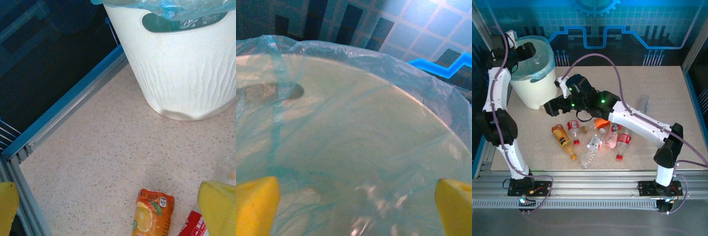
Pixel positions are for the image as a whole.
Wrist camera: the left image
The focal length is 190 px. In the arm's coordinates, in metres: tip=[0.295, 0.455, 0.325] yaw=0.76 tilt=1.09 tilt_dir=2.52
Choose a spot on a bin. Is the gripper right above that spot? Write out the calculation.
Bin: at (192, 69)
Spot straight below the gripper: (164, 230)
Offset right in the picture ~ 0.083 m
Offset up in the picture ~ 0.180 m
Picture right, in the arm's axes = (cos(yaw), sin(yaw)) = (cos(0.76), sin(0.76)) = (0.725, 0.689)
Picture up, in the arm's axes = (-sin(yaw), cos(yaw)) = (-0.689, 0.725)
Move = offset right * picture right + offset up * picture up = 0.083 * (0.725, 0.689) + 0.180 * (-0.689, 0.725) = (-0.064, 0.188) m
New position = tip + move = (0.295, 0.455) + (-0.064, 0.188) = (0.231, 0.643) m
Distance to move = sqrt((-0.064)**2 + 0.188**2) = 0.199 m
Lined up (within 0.02 m)? 0.199 >= 0.02, so no
